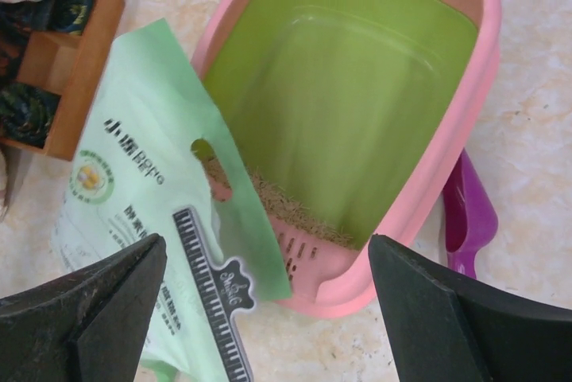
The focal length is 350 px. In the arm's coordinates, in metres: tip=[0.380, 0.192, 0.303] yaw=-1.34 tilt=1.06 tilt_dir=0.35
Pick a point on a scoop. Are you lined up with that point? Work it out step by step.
Scoop: at (470, 216)
Going straight down, the gripper lands at: (311, 248)
Offset right in the picture ≈ 0.157 m
Offset up in the picture ≈ 0.032 m
Picture right, in the arm's axes = (cos(yaw), sin(yaw)) = (cos(-1.34), sin(-1.34)) = (0.229, -0.973)
Picture up, in the arm's axes = (-sin(yaw), cos(yaw)) = (0.973, 0.229)
Move = offset right · picture right + offset up · picture up = 0.157 · (0.229, -0.973) + 0.032 · (0.973, 0.229) = (0.067, -0.145) m
New position = tip + move = (0.380, 0.192) + (0.067, -0.145) = (0.447, 0.047) m
Distance to move = √(0.067² + (-0.145)²) = 0.160 m
Lined up (within 0.02 m)? 0.160 ≥ 0.02, so no
